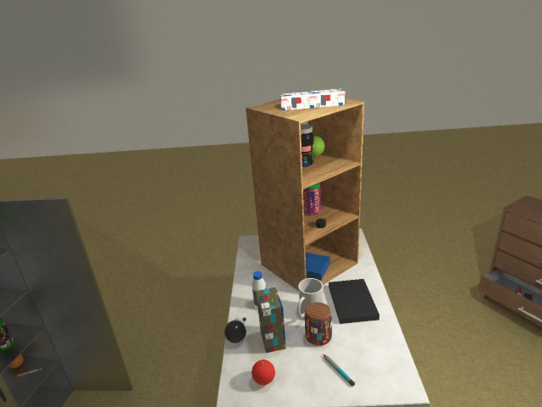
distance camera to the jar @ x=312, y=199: 1.43 metres.
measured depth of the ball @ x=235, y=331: 1.19 metres.
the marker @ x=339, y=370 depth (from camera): 1.09 metres.
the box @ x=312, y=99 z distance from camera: 1.22 metres.
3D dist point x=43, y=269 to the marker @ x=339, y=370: 1.35 metres.
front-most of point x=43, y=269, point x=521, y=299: Point x=43, y=269.
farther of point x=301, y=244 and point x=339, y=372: Point x=301, y=244.
